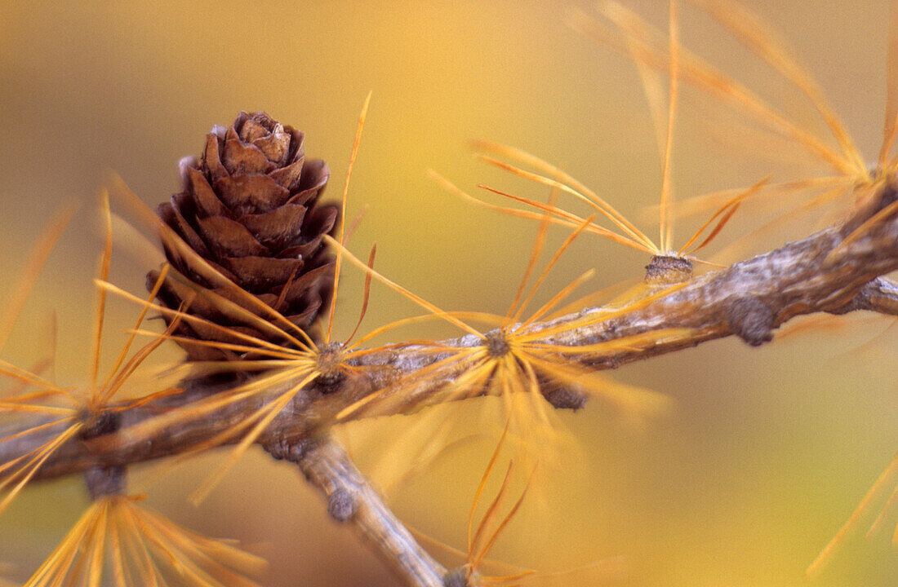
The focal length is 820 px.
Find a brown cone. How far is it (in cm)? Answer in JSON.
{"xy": [251, 227], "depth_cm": 9.2}
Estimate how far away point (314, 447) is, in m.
0.101
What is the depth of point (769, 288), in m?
0.086
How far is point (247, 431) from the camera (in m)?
0.101
